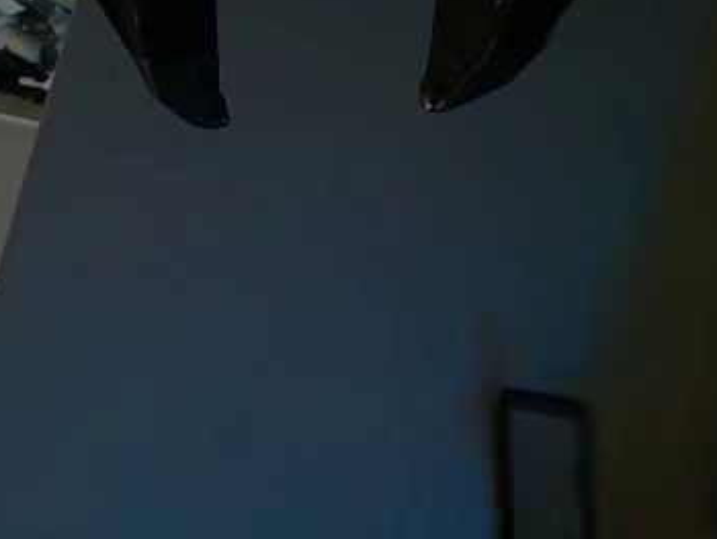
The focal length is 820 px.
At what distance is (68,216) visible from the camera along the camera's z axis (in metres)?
0.36

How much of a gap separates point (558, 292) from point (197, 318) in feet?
0.59

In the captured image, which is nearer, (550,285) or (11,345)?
(11,345)

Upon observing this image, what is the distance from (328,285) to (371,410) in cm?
6.1

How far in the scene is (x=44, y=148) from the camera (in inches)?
14.34

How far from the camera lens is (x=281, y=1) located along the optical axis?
0.41 m

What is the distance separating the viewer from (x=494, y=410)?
40.5 cm

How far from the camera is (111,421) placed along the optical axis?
1.153 ft

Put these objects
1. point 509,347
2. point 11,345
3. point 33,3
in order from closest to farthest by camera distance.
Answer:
point 11,345
point 509,347
point 33,3

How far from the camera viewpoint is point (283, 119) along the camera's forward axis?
399mm

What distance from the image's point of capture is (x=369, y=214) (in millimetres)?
405

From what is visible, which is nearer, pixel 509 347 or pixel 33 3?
pixel 509 347

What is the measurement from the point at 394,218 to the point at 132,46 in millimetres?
324

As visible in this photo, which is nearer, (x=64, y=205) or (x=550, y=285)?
(x=64, y=205)

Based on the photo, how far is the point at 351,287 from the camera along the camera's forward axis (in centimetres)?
39.6

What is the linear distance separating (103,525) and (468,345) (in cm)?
18.8

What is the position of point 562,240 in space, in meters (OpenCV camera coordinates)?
(0.103, -0.015, 0.433)

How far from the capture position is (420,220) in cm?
41.2

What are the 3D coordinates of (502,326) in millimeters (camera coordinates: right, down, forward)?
(70, 27, 415)

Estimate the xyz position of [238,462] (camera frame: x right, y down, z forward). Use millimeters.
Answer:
(-54, 85, 365)

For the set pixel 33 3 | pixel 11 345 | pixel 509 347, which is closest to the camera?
pixel 11 345

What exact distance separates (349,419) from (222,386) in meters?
0.06

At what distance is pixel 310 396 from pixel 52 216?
14.4 cm
